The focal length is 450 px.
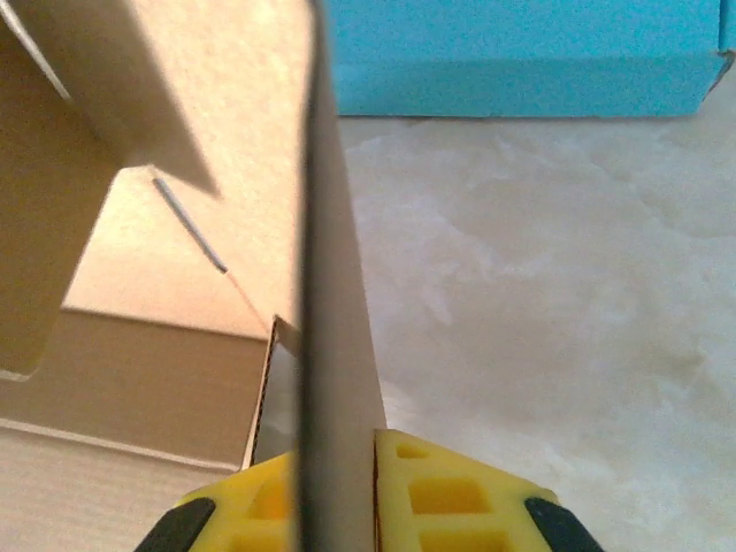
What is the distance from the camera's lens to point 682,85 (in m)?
0.159

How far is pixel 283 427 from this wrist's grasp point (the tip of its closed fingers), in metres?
0.100

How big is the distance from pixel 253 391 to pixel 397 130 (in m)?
0.129

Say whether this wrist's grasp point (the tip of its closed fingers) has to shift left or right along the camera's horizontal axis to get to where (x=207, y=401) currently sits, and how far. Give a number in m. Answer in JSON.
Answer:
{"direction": "left", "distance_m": 0.063}

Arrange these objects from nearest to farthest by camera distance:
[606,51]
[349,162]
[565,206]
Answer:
[606,51], [565,206], [349,162]

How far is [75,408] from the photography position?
176 mm

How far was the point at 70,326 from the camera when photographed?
188mm

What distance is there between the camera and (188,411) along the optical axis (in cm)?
17.3

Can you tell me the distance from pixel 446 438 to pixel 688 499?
0.256 feet

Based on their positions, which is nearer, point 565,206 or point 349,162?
point 565,206

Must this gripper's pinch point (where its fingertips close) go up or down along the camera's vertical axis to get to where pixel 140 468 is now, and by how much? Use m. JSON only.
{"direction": "down", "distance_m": 0.035}

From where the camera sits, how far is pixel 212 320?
0.585 feet

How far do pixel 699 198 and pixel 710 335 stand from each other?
0.051 m

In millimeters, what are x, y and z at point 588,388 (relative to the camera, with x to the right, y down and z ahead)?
(78, 38, 159)

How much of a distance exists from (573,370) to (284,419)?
0.370ft

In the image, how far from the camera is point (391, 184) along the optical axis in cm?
19.9

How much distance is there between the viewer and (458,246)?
0.604 feet

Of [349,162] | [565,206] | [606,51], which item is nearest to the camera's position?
[606,51]

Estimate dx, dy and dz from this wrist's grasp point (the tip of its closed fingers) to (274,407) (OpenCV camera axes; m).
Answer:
(-0.039, 0.017, 0.093)

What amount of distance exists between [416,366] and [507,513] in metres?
0.116

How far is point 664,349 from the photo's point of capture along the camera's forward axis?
0.510ft

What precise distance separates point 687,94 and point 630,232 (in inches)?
2.07

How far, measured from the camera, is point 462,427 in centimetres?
16.6

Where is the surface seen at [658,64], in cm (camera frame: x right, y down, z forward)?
(10.0, -7.4, 15.4)

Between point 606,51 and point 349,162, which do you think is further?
point 349,162

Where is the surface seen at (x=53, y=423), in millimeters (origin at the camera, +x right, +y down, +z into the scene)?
(-123, 56, 175)

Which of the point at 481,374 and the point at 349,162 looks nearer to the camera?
the point at 481,374
